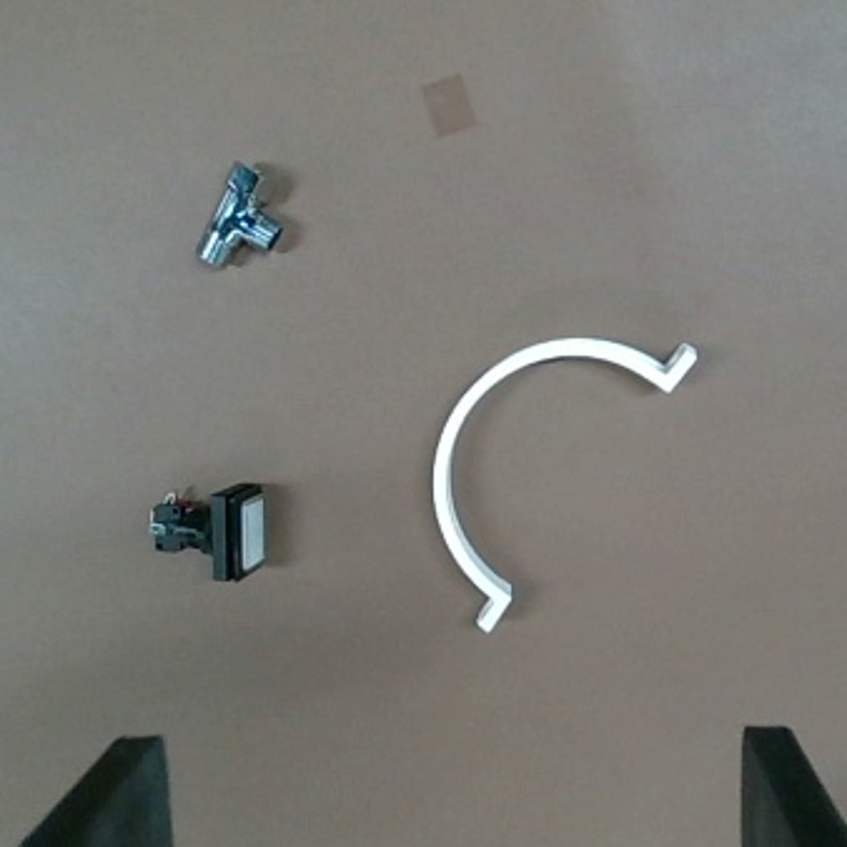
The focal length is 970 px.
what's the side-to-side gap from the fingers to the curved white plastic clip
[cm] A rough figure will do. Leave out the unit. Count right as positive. +9
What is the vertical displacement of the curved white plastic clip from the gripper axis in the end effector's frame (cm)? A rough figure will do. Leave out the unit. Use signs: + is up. +3
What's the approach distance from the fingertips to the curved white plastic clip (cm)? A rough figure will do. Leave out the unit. 38
